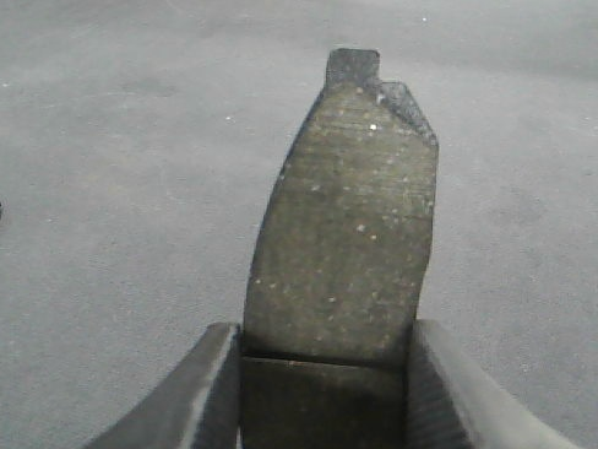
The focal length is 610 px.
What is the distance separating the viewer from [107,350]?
0.415 metres

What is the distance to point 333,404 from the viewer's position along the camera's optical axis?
0.383ft

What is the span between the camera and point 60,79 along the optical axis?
0.750m

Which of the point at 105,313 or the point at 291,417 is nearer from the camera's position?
the point at 291,417

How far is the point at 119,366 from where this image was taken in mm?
405

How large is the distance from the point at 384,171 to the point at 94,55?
2.564 ft

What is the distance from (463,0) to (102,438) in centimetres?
105.7

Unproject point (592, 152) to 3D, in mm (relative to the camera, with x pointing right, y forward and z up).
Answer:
(303, 617, 74)

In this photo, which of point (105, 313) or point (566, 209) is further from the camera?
point (566, 209)

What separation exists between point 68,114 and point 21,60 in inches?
7.08

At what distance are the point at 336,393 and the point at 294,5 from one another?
3.108 ft

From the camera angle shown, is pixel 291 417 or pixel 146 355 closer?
pixel 291 417

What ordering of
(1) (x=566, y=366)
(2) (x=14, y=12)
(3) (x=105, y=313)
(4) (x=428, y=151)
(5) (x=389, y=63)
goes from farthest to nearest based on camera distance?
(2) (x=14, y=12), (5) (x=389, y=63), (3) (x=105, y=313), (1) (x=566, y=366), (4) (x=428, y=151)

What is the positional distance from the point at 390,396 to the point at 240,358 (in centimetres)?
2.9

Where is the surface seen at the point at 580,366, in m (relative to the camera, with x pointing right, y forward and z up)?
(0.187, 0.401, -0.095)

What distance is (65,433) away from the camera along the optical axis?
36.8 centimetres

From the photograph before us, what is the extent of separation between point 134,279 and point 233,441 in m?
0.373

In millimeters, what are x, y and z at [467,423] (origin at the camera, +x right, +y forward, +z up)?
(23, 84, -28)

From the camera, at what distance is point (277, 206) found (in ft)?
0.379

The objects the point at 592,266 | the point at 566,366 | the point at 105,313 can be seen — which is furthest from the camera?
the point at 592,266

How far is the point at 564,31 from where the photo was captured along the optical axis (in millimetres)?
899

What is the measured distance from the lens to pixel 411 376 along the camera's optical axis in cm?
11.4

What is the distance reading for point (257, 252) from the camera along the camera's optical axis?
0.117m
